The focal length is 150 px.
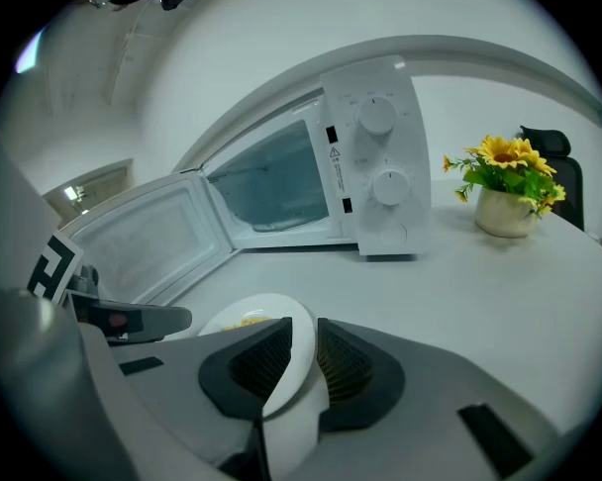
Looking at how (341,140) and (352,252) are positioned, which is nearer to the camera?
(341,140)

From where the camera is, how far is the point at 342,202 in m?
0.218

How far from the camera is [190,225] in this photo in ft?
1.025

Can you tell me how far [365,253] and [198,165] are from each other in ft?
1.368

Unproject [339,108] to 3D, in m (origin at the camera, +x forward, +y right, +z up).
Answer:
(0.132, 0.041, 0.147)

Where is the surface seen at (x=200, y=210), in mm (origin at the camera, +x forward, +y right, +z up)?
(325, -246, 74)

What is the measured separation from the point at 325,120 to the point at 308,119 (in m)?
0.025

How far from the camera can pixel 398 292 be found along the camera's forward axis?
154 mm

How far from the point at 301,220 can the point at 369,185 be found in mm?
209

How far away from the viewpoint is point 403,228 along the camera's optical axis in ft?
0.534

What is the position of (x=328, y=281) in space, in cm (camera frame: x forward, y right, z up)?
(21.2, 4.0, -6.0)

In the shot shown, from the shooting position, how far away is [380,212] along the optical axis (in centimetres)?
16.7

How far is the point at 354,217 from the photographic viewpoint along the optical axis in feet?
0.617

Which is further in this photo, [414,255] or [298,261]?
[298,261]

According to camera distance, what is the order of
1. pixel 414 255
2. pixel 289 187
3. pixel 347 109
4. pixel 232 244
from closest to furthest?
pixel 347 109
pixel 414 255
pixel 232 244
pixel 289 187

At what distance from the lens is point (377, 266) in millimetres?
203

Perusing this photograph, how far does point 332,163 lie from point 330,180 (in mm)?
24

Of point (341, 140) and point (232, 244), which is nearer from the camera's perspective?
point (341, 140)

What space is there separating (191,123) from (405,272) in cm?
161.8

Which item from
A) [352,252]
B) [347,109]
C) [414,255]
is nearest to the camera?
[347,109]

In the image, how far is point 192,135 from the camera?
3.089ft

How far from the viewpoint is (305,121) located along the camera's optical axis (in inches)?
7.14

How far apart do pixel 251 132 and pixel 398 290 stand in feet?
1.067
